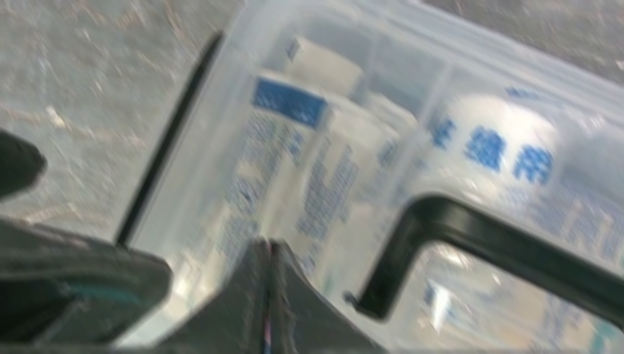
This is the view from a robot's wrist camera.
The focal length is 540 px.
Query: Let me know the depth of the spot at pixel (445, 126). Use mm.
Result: 155 mm
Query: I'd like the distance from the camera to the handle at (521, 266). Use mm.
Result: 148 mm
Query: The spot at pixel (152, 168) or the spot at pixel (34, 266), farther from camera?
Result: the spot at pixel (152, 168)
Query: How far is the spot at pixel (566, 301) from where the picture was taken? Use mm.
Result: 147 mm
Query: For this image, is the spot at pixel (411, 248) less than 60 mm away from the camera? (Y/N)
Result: N
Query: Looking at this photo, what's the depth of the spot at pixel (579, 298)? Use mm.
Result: 147 mm
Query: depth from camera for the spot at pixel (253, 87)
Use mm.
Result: 164 mm
